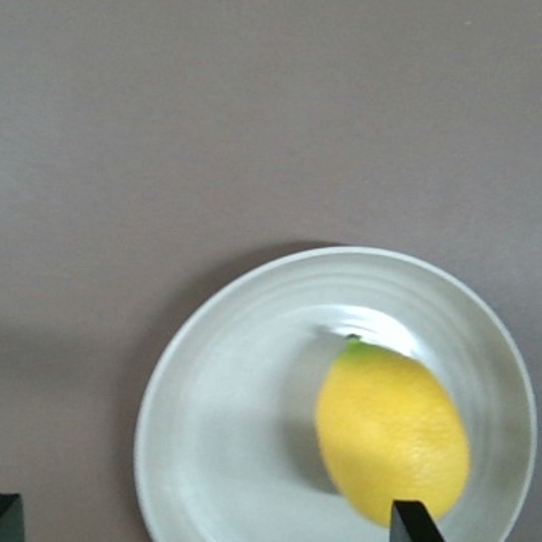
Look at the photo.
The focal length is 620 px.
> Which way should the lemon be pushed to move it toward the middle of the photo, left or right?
Left.
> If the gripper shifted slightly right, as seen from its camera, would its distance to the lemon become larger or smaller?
Smaller.
